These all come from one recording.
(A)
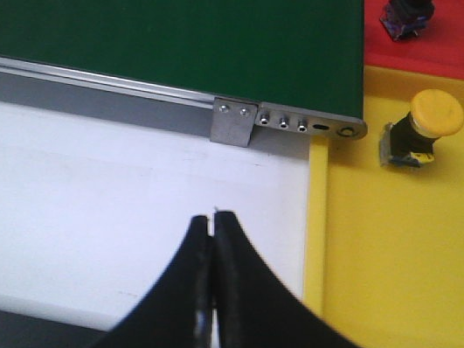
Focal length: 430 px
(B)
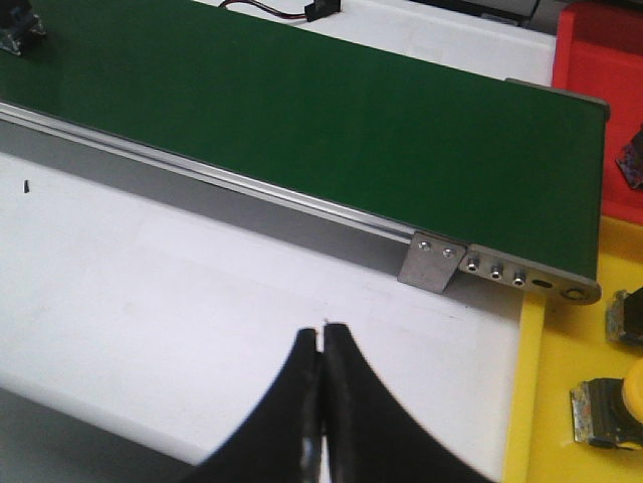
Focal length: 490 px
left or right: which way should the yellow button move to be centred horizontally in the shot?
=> left
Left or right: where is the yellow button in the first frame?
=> right
